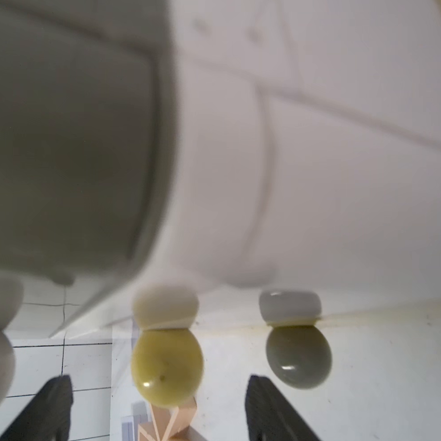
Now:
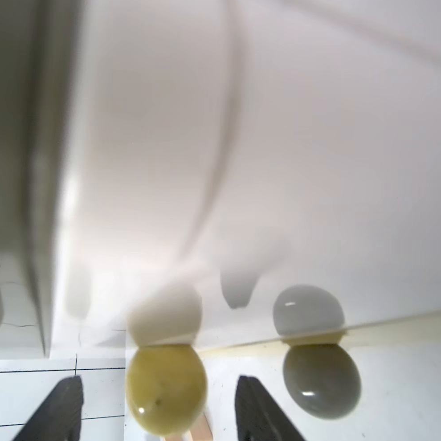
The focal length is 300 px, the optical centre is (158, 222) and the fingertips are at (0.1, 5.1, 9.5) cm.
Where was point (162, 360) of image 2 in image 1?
[165, 342]
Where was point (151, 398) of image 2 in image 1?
[155, 374]
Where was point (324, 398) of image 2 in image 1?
[301, 372]
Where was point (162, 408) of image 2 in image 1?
[165, 383]
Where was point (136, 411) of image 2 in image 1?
[141, 385]
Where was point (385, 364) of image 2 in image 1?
[351, 342]
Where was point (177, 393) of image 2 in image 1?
[179, 370]
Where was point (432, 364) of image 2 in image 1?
[390, 342]
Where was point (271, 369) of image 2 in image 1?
[253, 345]
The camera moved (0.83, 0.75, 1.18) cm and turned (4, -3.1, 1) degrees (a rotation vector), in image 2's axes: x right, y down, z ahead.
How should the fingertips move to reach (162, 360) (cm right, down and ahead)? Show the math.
Match in image 1: (165, 342)
Lens distortion: small
With the camera's turn undone = (165, 342) rotated by (-4, 3.1, -1) degrees = (184, 367)
Shift in x = 184 - 162 = 22 px
Pixels from centre = 184 - 158 = 26 px
Depth = (focal length × move right - pixels from centre × move ahead) / shift = (300 × 0.83 - 26 × 1.18) / 22 = (249 - 30.68) / 22 = 218.32 / 22 = 9.9 cm
Right of the camera ≈ 0.1 cm
Down from the camera ≈ 4.3 cm
From the fingertips = (right, down, depth) - fingertips = (0.1, 4.3, 9.9) - (0.1, 5.1, 9.5) = (0.0, -0.8, 0.4) cm
Between the fingers? maybe
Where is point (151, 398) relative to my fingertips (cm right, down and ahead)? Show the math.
Match in image 1: (155, 374)
Lens distortion: small
With the camera's turn undone = (155, 374) rotated by (-4, 3.1, -1) degrees = (174, 401)
Shift in x = 174 - 151 = 23 px
Pixels from centre = 174 - 158 = 16 px
Depth = (focal length × move right - pixels from centre × move ahead) / shift = (300 × 0.83 - 16 × 1.18) / 23 = (249 - 18.88) / 23 = 230.12 / 23 = 10.0 cm
Right of the camera ≈ -0.2 cm
Down from the camera ≈ 5.5 cm
From the fingertips = (right, down, depth) - fingertips = (-0.2, 5.5, 10.0) - (0.1, 5.1, 9.5) = (-0.3, 0.4, 0.5) cm
Between the fingers? yes
